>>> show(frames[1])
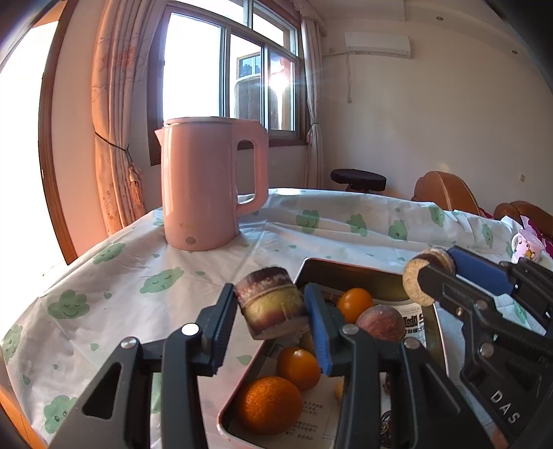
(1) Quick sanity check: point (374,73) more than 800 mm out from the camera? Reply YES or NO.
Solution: YES
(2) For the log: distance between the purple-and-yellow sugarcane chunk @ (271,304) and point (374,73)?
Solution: approximately 2783 mm
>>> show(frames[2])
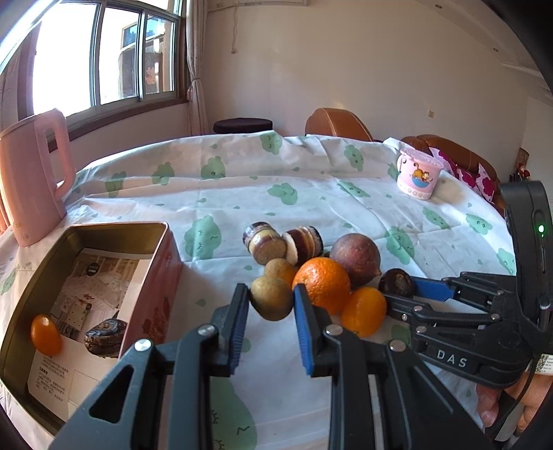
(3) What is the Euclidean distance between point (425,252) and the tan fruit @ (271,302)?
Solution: approximately 232 mm
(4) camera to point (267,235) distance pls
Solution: approximately 192 mm
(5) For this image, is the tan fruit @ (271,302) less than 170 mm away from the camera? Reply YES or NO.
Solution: YES
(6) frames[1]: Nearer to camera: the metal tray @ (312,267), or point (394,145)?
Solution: the metal tray @ (312,267)
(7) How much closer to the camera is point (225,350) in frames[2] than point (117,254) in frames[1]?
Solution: 198 mm
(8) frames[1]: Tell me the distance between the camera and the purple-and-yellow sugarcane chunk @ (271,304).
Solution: approximately 93 mm
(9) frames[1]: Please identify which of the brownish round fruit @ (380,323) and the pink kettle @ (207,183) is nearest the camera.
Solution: the brownish round fruit
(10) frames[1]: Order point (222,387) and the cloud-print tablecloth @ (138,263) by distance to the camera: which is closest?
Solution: point (222,387)
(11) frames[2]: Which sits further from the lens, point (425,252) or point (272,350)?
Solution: point (425,252)
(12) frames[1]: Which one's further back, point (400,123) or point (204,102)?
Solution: point (400,123)
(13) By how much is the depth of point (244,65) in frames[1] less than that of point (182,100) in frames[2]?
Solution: 419 mm
